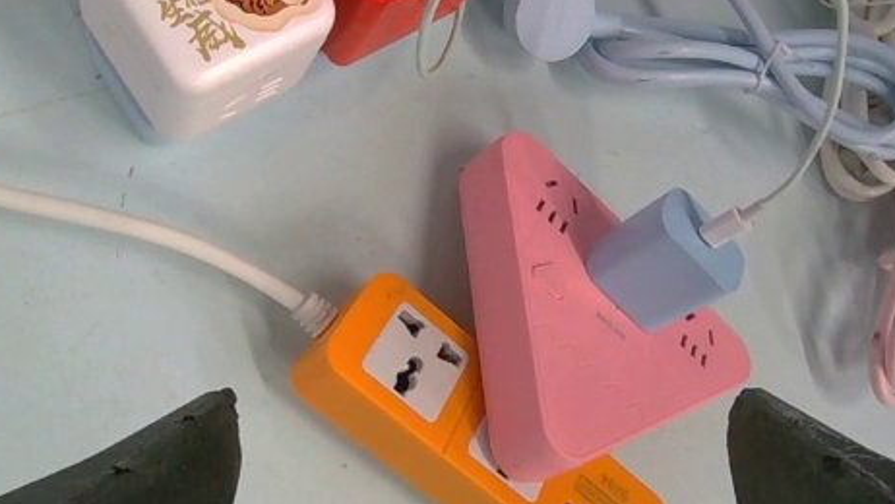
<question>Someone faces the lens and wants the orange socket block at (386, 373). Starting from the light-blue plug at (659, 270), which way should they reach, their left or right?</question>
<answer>right</answer>
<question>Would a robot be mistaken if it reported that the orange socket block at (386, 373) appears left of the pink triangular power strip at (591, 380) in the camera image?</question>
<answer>no</answer>
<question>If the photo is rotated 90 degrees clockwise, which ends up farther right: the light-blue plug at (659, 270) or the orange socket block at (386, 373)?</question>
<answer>the light-blue plug</answer>
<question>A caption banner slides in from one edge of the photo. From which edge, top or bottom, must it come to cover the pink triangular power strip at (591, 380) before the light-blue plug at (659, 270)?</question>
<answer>bottom</answer>
